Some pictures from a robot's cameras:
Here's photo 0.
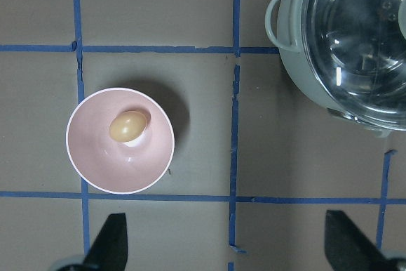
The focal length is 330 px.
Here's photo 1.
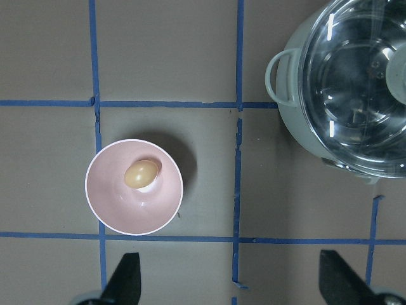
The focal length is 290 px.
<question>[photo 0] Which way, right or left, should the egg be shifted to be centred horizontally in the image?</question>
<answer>right</answer>
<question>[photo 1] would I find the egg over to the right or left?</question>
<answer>left</answer>
